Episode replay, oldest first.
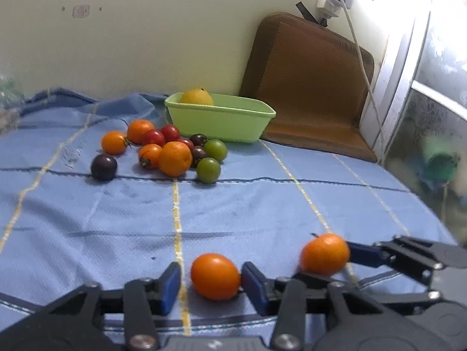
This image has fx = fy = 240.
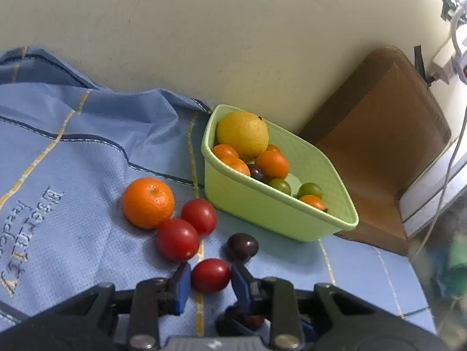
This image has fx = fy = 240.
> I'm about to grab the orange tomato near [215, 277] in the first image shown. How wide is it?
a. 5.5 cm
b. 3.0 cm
b.
